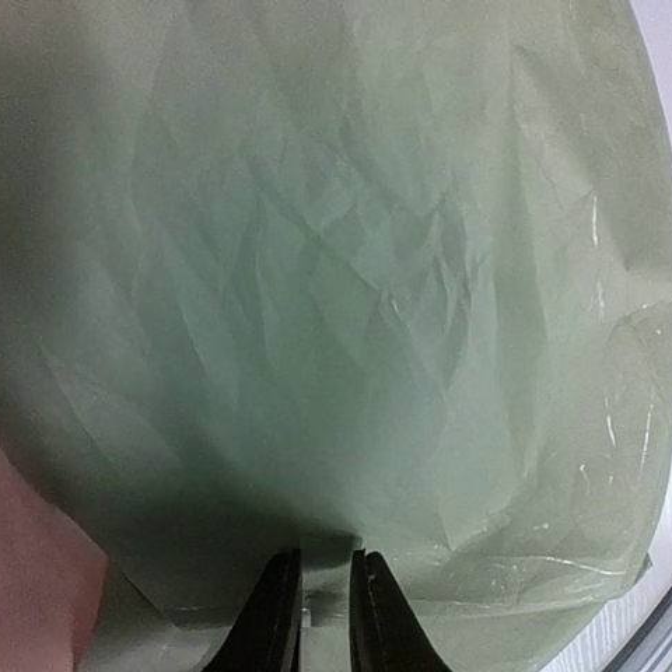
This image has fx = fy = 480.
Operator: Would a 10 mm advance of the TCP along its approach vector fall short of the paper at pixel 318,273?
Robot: yep
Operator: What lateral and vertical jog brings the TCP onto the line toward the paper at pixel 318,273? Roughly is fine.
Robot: Move 3 mm to the left and 56 mm up to align with the paper at pixel 318,273.
